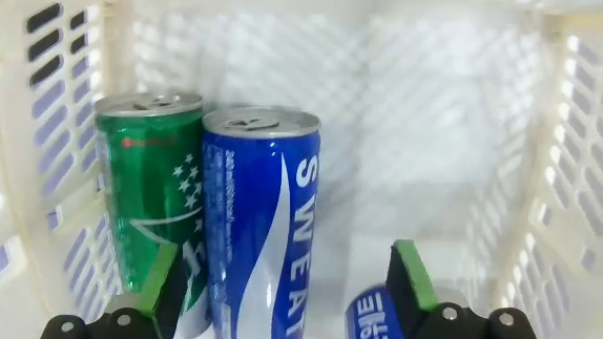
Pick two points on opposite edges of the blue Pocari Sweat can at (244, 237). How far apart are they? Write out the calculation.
Actual span ≈ 4.5 cm
Edge pixels: (206, 237), (312, 237)
Span in the image = 312 - 206 = 106 px
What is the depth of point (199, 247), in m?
0.165
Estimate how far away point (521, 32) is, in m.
0.155
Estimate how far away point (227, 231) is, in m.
0.151
